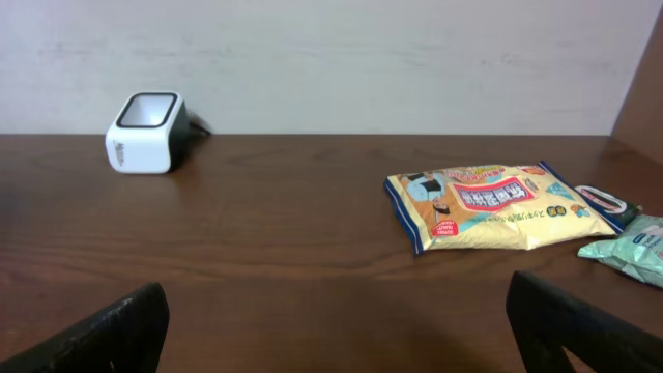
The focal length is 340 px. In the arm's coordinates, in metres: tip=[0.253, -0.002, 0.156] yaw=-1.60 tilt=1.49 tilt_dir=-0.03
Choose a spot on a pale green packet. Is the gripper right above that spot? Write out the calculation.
Pale green packet: at (632, 253)
Spot straight below the gripper: below the picture
Gap right in the picture ≈ 0.291 m
Gap up in the picture ≈ 0.182 m
Picture right, in the arm's axes = (cos(yaw), sin(yaw)) = (cos(-1.60), sin(-1.60)) = (-0.029, -1.000)
Picture up, in the arm's axes = (-sin(yaw), cos(yaw)) = (1.000, -0.029)
Move = gap right × picture right + gap up × picture up = 0.291 × (-0.029, -1.000) + 0.182 × (1.000, -0.029) = (0.174, -0.296) m
Goal = tip + move = (0.253, -0.002) + (0.174, -0.296) = (0.427, -0.298) m
Length of the move = √(0.174² + (-0.296)²) = 0.343 m
Lined up (within 0.02 m)? 0.343 ≥ 0.02, so no
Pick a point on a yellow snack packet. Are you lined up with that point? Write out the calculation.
Yellow snack packet: at (495, 206)
Spot straight below the gripper: below the picture
Gap right in the picture ≈ 0.183 m
Gap up in the picture ≈ 0.244 m
Picture right, in the arm's axes = (cos(yaw), sin(yaw)) = (cos(-1.60), sin(-1.60)) = (-0.029, -1.000)
Picture up, in the arm's axes = (-sin(yaw), cos(yaw)) = (1.000, -0.029)
Move = gap right × picture right + gap up × picture up = 0.183 × (-0.029, -1.000) + 0.244 × (1.000, -0.029) = (0.239, -0.190) m
Goal = tip + move = (0.253, -0.002) + (0.239, -0.190) = (0.492, -0.192) m
Length of the move = √(0.239² + (-0.190)²) = 0.305 m
Lined up (within 0.02 m)? 0.305 ≥ 0.02, so no
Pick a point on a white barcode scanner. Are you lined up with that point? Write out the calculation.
White barcode scanner: at (148, 131)
Spot straight below the gripper: below the picture
Gap right in the picture ≈ -0.246 m
Gap up in the picture ≈ 0.365 m
Picture right, in the arm's axes = (cos(yaw), sin(yaw)) = (cos(-1.60), sin(-1.60)) = (-0.029, -1.000)
Picture up, in the arm's axes = (-sin(yaw), cos(yaw)) = (1.000, -0.029)
Move = gap right × picture right + gap up × picture up = -0.246 × (-0.029, -1.000) + 0.365 × (1.000, -0.029) = (0.372, 0.235) m
Goal = tip + move = (0.253, -0.002) + (0.372, 0.235) = (0.625, 0.233) m
Length of the move = √(0.372² + 0.235²) = 0.440 m
Lined up (within 0.02 m)? 0.440 ≥ 0.02, so no
